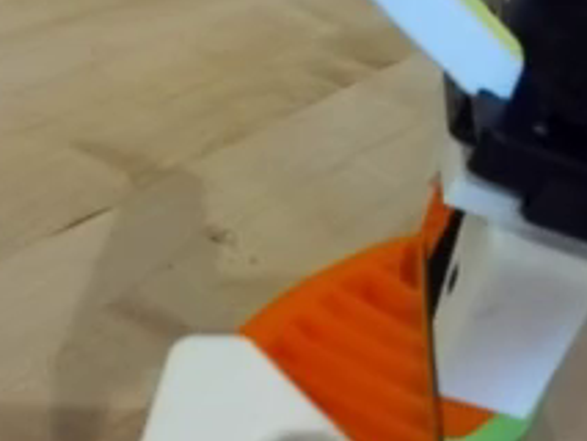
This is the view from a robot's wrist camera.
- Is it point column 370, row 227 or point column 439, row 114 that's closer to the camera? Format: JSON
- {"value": "point column 370, row 227"}
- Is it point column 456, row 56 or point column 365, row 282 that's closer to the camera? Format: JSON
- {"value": "point column 365, row 282"}
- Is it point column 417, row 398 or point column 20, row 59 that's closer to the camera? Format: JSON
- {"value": "point column 417, row 398"}
